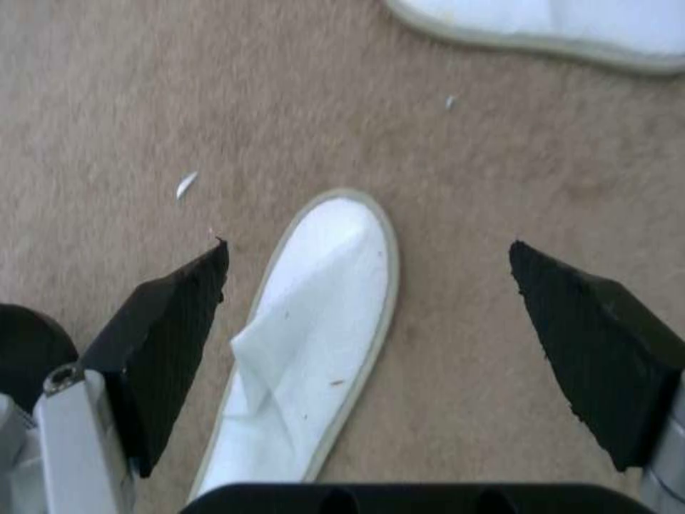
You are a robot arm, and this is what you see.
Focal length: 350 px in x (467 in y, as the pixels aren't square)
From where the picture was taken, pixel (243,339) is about 252 mm away.
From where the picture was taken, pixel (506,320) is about 244 mm away.
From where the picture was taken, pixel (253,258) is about 317 mm away.
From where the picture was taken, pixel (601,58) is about 256 mm away.
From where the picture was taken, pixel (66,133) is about 436 mm away.
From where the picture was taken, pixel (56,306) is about 382 mm away.
